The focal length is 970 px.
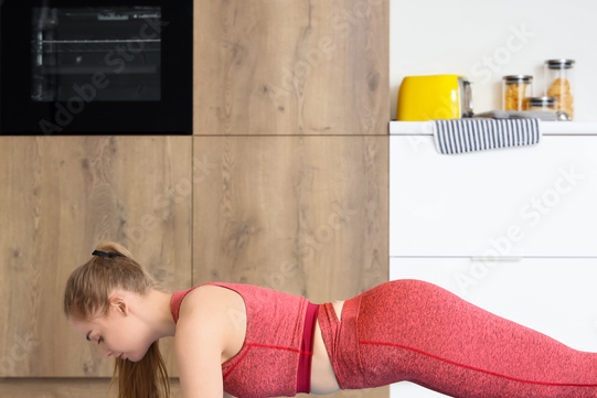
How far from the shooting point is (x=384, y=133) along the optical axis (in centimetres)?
344

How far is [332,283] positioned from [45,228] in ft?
3.36

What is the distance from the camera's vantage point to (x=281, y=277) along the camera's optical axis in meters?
3.43

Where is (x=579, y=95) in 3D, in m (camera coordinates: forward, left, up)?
(3.96, -1.16, 0.43)

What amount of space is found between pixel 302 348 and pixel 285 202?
147 centimetres

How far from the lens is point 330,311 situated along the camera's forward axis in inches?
80.7

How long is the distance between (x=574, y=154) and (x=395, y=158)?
63 cm

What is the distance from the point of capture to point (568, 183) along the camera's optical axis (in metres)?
3.35

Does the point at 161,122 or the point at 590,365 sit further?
the point at 161,122

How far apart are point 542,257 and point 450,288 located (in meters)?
0.34

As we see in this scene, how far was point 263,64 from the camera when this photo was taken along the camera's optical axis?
3.49 m

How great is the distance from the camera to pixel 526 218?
3.36 metres

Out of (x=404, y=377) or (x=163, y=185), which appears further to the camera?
(x=163, y=185)

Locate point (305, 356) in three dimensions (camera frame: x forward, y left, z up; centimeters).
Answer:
(201, -1, -33)

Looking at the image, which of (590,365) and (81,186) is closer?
(590,365)

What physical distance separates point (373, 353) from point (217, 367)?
32 centimetres

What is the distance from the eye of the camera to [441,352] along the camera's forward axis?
1.95 metres

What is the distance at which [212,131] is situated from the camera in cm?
350

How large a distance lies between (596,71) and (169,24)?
173 cm

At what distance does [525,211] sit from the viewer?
3.36 meters

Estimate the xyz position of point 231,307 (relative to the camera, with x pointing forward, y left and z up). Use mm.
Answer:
(1966, 134, -217)
